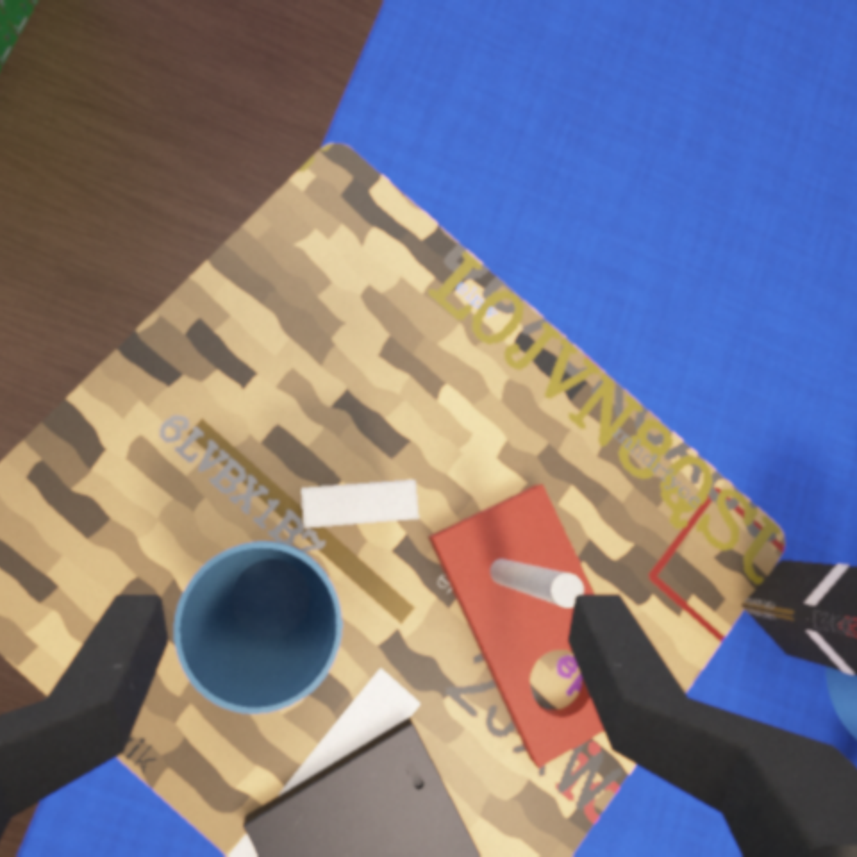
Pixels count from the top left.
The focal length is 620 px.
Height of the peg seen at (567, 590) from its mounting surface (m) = 0.07 m
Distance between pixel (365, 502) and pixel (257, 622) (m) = 0.09 m
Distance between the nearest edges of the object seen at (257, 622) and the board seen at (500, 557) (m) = 0.05 m
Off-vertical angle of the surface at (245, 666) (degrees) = 7°
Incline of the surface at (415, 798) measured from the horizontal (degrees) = 1°
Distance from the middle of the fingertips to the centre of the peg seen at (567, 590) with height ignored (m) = 0.07 m
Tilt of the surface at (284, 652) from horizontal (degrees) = 79°
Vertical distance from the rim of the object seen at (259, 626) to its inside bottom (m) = 0.07 m
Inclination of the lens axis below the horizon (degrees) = 76°
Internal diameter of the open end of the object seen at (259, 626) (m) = 0.05 m
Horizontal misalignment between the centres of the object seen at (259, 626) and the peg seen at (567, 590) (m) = 0.10 m
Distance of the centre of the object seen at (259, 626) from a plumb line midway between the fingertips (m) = 0.03 m
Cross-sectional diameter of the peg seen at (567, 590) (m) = 0.01 m
